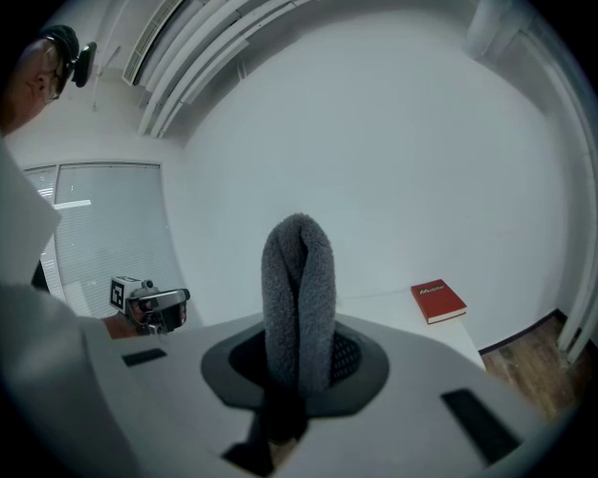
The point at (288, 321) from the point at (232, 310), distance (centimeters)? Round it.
132
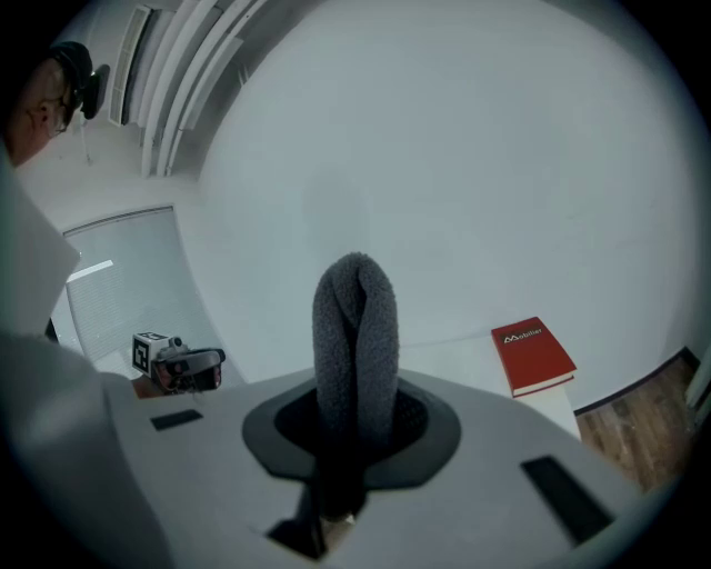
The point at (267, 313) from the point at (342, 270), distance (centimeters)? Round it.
104
